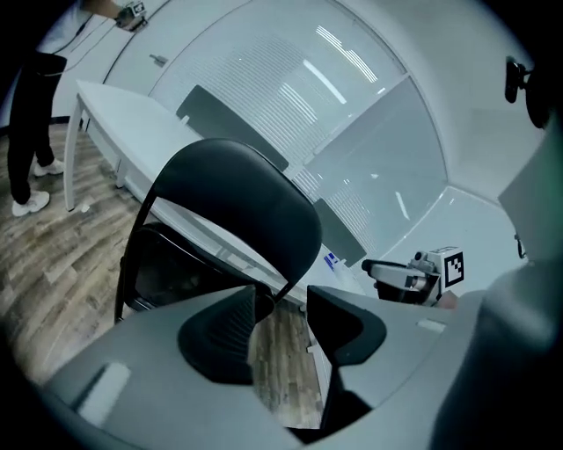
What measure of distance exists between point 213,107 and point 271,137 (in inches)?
15.64

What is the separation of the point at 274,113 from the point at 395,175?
1037 millimetres

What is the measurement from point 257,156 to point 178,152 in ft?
0.542

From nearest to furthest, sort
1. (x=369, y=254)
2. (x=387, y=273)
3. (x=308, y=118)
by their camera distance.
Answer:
(x=387, y=273)
(x=308, y=118)
(x=369, y=254)

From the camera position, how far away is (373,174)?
2.773ft

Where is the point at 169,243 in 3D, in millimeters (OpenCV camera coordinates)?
(-222, 41, 220)

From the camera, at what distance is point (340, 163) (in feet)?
2.660

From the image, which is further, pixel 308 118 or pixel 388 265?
pixel 308 118

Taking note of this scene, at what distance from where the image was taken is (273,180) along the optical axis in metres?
0.274

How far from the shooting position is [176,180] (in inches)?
8.82

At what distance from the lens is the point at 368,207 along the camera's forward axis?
96.3 cm

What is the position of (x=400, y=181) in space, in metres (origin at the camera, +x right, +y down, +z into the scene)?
(1.037, -0.356, 0.872)

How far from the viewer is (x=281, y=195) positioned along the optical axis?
28.6 centimetres

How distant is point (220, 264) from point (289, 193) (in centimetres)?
22.7

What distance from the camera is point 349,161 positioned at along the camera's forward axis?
2.637ft

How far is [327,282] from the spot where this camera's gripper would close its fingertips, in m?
0.551

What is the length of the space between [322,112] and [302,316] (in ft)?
6.318

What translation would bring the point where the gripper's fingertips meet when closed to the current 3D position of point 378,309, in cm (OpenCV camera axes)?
(3.5, -1.6, -6.7)

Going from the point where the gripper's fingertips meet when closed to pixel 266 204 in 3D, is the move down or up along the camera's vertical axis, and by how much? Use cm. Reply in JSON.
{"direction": "up", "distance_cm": 9.4}

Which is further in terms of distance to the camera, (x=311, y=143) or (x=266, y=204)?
(x=311, y=143)

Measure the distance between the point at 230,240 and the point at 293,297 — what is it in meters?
1.407

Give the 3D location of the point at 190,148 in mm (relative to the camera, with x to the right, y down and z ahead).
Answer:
(-177, -149, 213)

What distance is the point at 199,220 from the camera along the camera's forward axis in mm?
286

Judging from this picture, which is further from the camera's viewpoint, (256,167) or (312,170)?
(312,170)

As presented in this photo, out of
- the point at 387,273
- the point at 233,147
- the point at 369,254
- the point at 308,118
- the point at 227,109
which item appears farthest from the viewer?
the point at 369,254

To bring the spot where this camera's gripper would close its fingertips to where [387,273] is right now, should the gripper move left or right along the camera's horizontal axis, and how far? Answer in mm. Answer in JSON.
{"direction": "right", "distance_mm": 171}

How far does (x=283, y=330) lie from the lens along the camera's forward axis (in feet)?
3.381
